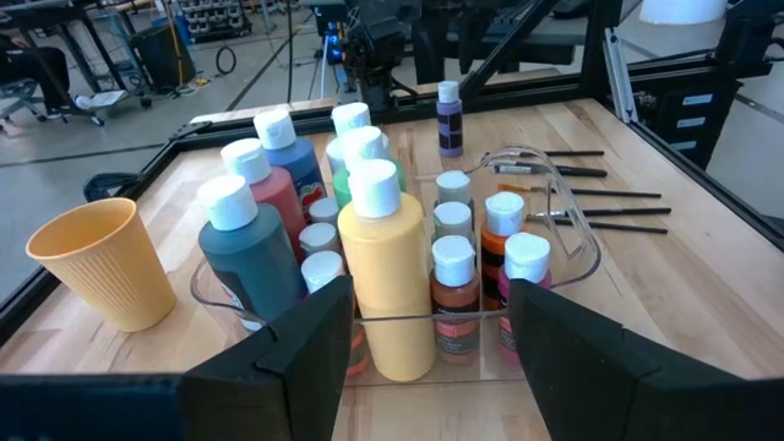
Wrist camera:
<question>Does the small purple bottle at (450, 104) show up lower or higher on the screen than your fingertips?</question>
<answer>higher</answer>
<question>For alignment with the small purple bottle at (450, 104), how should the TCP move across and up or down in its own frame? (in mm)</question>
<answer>right 59mm, up 25mm</answer>
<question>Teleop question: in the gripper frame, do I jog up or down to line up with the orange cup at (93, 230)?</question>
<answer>down</answer>
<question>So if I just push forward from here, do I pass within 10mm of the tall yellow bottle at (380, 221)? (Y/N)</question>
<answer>N</answer>
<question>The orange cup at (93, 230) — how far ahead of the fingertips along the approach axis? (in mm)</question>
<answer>~231mm</answer>
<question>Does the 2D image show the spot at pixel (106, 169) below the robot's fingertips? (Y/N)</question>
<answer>N</answer>
